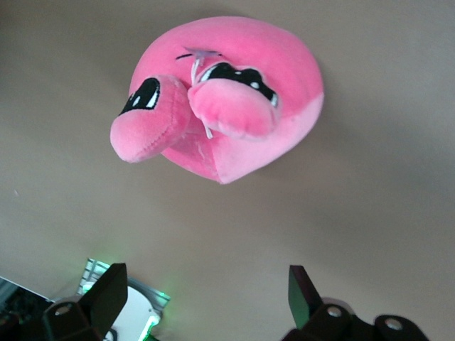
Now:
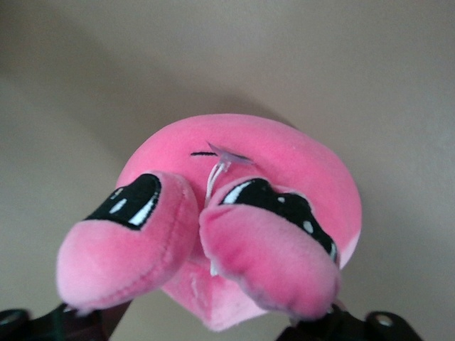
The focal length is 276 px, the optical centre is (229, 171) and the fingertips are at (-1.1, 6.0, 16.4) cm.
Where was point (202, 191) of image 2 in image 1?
[188, 82]
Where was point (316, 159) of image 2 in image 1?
[272, 42]
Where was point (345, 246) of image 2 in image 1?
[304, 106]
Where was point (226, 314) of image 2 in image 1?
[226, 165]
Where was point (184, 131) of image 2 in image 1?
[167, 42]
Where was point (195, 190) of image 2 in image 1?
[183, 82]
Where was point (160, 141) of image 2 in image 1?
[151, 54]
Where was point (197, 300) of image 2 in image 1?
[205, 161]
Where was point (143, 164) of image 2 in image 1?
[144, 73]
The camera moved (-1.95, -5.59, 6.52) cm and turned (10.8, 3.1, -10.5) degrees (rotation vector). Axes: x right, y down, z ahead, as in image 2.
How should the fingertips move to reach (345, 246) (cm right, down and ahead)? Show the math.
Match in image 1: (304, 106)
Lens distortion: small
With the camera's turn undone = (304, 106) rotated by (-10.8, -3.1, 10.5) degrees = (292, 172)
Shift in y = 172 - 246 = -74 px
Pixels from centre = 172 - 171 = 1 px
Depth = (focal length × move down - pixels from centre × move ahead) / shift = (276 × (-5.59) - 1 × 6.52) / (-74) = (-1542.84 - 6.52) / (-74) = -1549.36 / (-74) = 20.9 cm
Right of the camera = (x - centre x) × depth / focal length = (345 - 229) × 20.9 / 276 = 8.8 cm
Down from the camera = (y - centre y) × depth / focal length = (246 - 171) × 20.9 / 276 = 5.7 cm
From the fingertips = (right, down, depth) - fingertips = (8.8, 5.7, 20.9) - (-1.1, 6.0, 16.4) = (9.9, -0.3, 4.5) cm
Would the fingertips close on that exact spot? no
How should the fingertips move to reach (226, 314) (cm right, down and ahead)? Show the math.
Match in image 1: (226, 165)
Lens distortion: small
With the camera's turn undone = (226, 165) rotated by (-10.8, -3.1, 10.5) degrees = (207, 215)
Shift in y = 215 - 314 = -99 px
Pixels from centre = 215 - 171 = 44 px
Depth = (focal length × move down - pixels from centre × move ahead) / shift = (276 × (-5.59) - 44 × 6.52) / (-99) = (-1542.84 - 286.88) / (-99) = -1829.72 / (-99) = 18.5 cm
Right of the camera = (x - centre x) × depth / focal length = (226 - 229) × 18.5 / 276 = -0.2 cm
Down from the camera = (y - centre y) × depth / focal length = (314 - 171) × 18.5 / 276 = 9.6 cm
From the fingertips = (right, down, depth) - fingertips = (-0.2, 9.6, 18.5) - (-1.1, 6.0, 16.4) = (0.9, 3.6, 2.1) cm
Would the fingertips close on that exact spot? no
